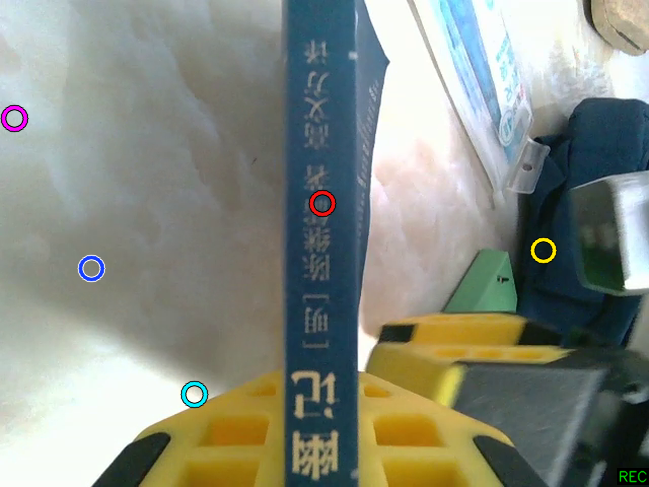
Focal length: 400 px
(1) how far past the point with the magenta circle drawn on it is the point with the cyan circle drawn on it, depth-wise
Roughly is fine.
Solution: 4 centimeters
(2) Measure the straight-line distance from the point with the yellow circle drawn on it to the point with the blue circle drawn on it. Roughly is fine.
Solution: 27 centimeters
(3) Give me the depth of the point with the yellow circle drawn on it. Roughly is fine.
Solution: 27 centimeters
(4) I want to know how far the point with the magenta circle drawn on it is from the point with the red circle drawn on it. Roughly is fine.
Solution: 9 centimeters
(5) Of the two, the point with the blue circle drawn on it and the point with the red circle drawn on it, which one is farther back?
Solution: The point with the blue circle drawn on it
